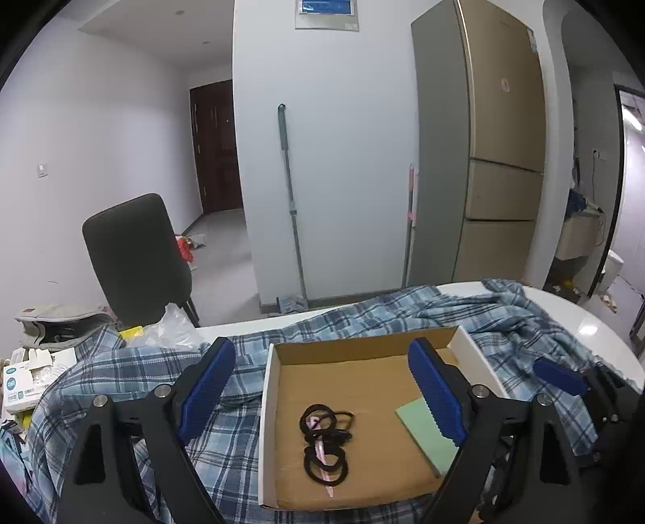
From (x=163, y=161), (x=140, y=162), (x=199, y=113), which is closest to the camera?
(x=140, y=162)

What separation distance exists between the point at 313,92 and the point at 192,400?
1.30 metres

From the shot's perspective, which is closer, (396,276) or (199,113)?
(396,276)

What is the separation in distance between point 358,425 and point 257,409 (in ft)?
0.36

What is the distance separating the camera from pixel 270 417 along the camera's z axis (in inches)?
8.18

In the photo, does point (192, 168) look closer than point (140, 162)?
No

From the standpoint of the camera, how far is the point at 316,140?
3.620ft

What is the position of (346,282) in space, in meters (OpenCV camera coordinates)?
(0.148, 0.061, 1.506)

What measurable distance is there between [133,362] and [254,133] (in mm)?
1160

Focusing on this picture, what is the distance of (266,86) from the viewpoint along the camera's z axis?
3.059 feet

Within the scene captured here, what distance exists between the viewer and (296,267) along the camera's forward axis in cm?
142.1

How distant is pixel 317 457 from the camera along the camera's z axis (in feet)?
0.60

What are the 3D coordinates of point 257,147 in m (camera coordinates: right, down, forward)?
(-0.319, -0.616, 1.083)

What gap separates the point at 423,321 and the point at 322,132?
3.544ft

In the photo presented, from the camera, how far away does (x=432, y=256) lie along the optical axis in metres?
1.22

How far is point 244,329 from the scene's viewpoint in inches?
14.31

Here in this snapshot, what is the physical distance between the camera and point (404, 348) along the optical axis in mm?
295
